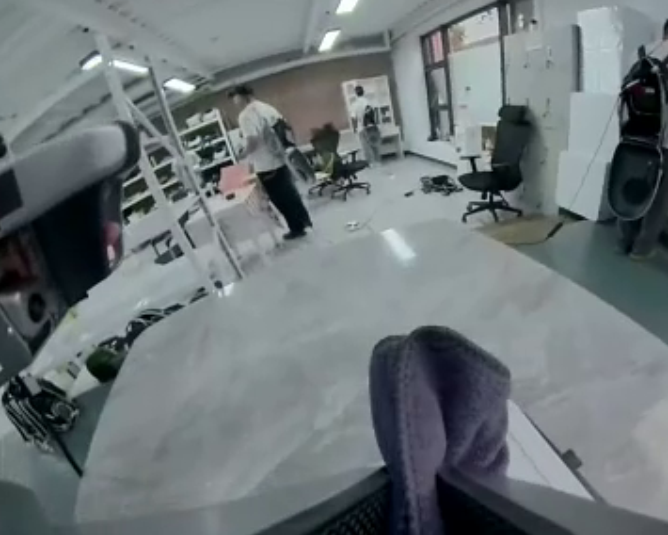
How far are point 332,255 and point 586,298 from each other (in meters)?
0.399

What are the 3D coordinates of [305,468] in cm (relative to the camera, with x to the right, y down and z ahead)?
(-3.1, 15.6, 19.8)

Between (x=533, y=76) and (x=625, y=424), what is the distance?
291.8 cm

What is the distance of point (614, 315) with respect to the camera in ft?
0.704

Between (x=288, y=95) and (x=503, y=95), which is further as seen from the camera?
(x=288, y=95)

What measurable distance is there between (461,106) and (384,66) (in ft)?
7.842

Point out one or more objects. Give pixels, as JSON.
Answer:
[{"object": "bunched dark cloth", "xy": [437, 394]}]

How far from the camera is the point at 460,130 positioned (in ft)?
11.513

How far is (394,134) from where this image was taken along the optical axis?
566.4cm

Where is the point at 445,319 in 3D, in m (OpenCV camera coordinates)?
(0.120, 0.055, 0.293)

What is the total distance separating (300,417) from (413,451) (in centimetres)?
19.6

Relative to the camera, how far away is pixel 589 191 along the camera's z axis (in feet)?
5.284

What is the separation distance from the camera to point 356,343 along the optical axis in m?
0.304

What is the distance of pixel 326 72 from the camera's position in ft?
16.939

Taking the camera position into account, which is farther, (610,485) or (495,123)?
(495,123)

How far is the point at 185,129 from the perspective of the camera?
17.793 ft

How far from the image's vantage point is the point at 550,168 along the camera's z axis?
2.028m

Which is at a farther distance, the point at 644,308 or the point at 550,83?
the point at 550,83
